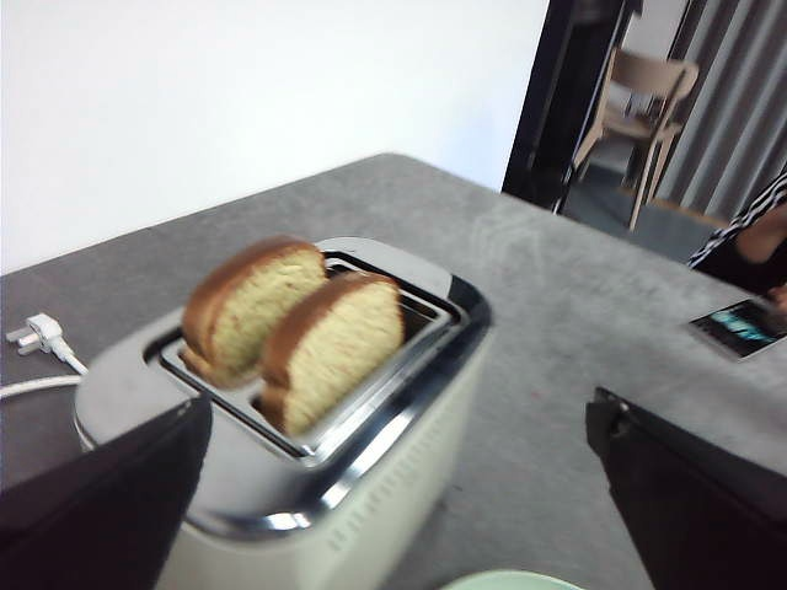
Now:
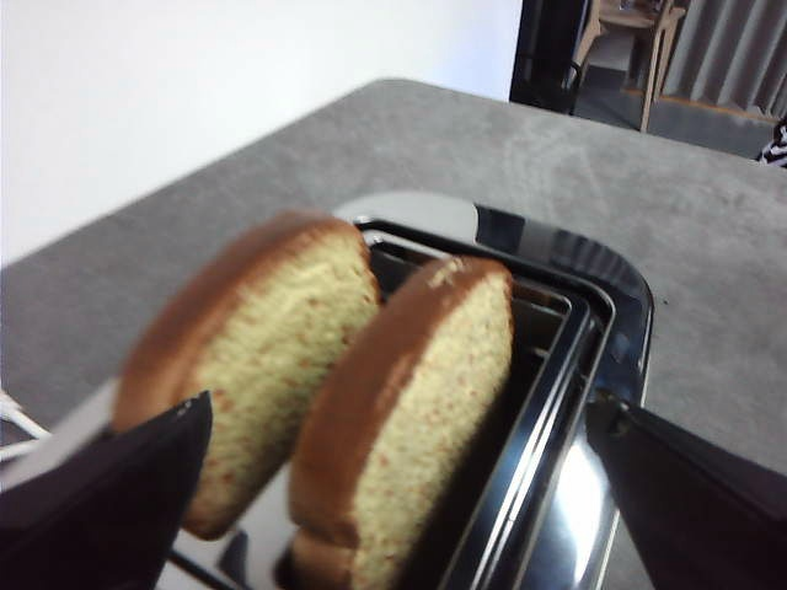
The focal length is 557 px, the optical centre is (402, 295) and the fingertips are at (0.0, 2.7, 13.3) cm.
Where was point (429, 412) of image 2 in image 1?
[336, 341]
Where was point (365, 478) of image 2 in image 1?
[297, 355]
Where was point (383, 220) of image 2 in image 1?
[342, 252]
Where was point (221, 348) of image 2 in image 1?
[239, 294]
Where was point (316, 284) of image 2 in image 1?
[292, 276]
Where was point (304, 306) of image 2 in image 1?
[284, 286]
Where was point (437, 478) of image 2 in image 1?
[340, 387]
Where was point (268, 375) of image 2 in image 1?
[259, 318]
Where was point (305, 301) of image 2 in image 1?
[285, 283]
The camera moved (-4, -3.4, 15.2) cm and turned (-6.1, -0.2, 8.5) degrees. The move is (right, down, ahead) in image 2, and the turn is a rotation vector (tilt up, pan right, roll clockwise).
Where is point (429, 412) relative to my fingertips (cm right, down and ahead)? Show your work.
Same point in image 1: (336, 341)
Lens distortion: small
With the camera's turn undone = (336, 341) rotated by (6.1, 0.2, -8.5) degrees = (341, 291)
Shift in y = 291 - 412 = -121 px
Pixels from centre = 291 - 295 = -4 px
Depth = (focal length × move down - pixels from centre × move ahead) / shift = (557 × (-3.4) - (-4) × 15.2) / (-121) = (-1893.8 - (-60.8)) / (-121) = -1833 / (-121) = 15.1 cm
Right of the camera = (x - centre x) × depth / focal length = (429 - 402) × 15.1 / 557 = 0.7 cm
Down from the camera = (y - centre y) × depth / focal length = (412 - 295) × 15.1 / 557 = 3.2 cm
Offset = (right, down, depth) - fingertips = (0.7, 3.2, 15.1) - (0.0, 2.7, 13.3) = (0.7, 0.5, 1.8) cm
Between the fingers? no
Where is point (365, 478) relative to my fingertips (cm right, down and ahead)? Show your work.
Same point in image 1: (297, 355)
Lens distortion: small
With the camera's turn undone = (297, 355) rotated by (6.1, 0.2, -8.5) degrees = (305, 310)
Shift in y = 310 - 478 = -168 px
Pixels from centre = 310 - 295 = 15 px
Depth = (focal length × move down - pixels from centre × move ahead) / shift = (557 × (-3.4) - 15 × 15.2) / (-168) = (-1893.8 - 228) / (-168) = -2121.8 / (-168) = 12.6 cm
Right of the camera = (x - centre x) × depth / focal length = (365 - 402) × 12.6 / 557 = -0.8 cm
Down from the camera = (y - centre y) × depth / focal length = (478 - 295) × 12.6 / 557 = 4.1 cm
Offset = (right, down, depth) - fingertips = (-0.8, 4.1, 12.6) - (0.0, 2.7, 13.3) = (-0.8, 1.4, -0.7) cm
Between the fingers? maybe
